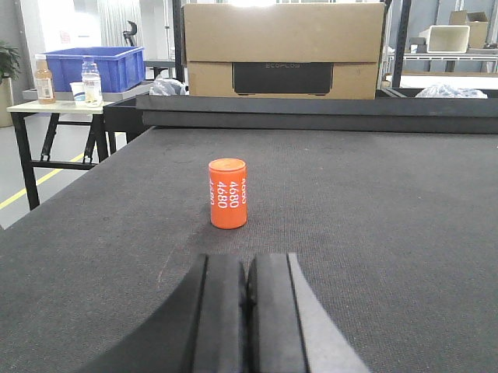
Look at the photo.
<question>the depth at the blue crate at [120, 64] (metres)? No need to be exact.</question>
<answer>It's roughly 1.42 m from the lens.</answer>
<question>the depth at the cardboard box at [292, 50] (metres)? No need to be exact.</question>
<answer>It's roughly 0.91 m from the lens.</answer>
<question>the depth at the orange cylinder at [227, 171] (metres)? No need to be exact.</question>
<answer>It's roughly 0.45 m from the lens.</answer>
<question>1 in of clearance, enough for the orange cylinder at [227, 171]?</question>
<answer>No.</answer>
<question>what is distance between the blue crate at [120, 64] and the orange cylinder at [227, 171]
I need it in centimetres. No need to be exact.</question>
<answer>Somewhere around 114 cm.</answer>
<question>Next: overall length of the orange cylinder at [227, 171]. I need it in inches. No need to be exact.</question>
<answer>3 in, roughly.</answer>
